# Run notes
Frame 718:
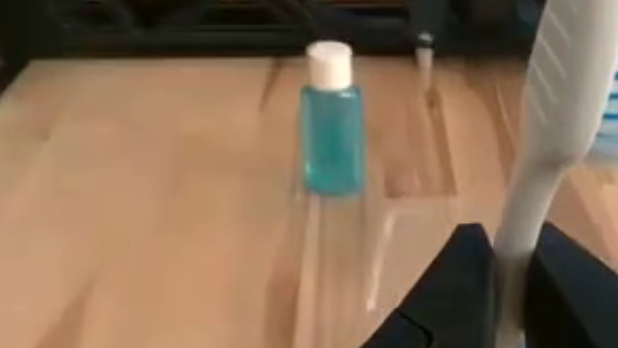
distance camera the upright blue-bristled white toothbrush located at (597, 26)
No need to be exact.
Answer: roughly 7 centimeters
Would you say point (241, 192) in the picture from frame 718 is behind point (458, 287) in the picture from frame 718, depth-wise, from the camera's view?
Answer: yep
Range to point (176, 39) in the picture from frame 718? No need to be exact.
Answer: roughly 56 centimeters
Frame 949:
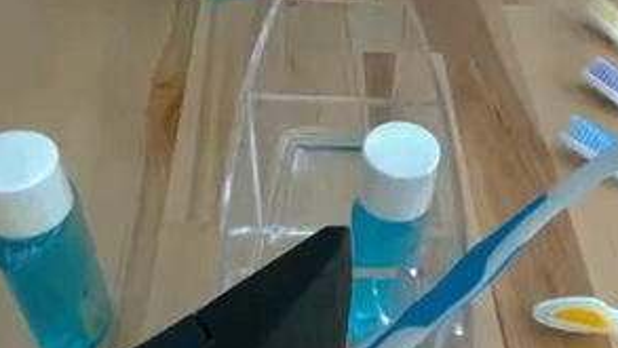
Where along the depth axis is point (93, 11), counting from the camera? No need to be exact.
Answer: roughly 38 centimeters
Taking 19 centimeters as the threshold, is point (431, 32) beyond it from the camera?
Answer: yep
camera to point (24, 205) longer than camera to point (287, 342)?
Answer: yep
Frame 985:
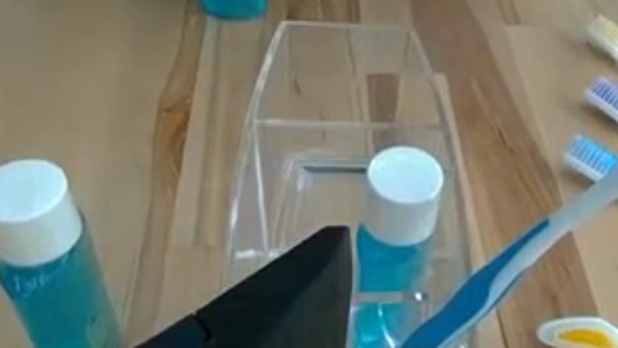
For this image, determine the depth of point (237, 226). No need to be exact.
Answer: roughly 31 centimeters
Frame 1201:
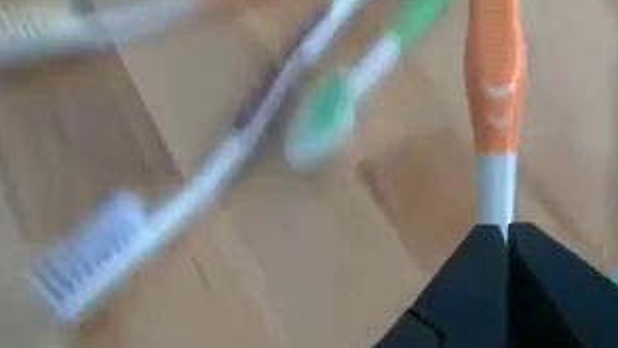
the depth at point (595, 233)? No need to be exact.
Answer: roughly 19 centimeters
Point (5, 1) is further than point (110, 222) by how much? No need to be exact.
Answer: roughly 5 centimeters
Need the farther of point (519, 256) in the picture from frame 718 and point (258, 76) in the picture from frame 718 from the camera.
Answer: point (258, 76) in the picture from frame 718
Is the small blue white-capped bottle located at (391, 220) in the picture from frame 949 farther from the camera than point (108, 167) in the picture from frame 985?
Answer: nope
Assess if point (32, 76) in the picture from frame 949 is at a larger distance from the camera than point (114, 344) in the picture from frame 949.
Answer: yep
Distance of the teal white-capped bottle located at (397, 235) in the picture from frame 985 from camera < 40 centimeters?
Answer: yep
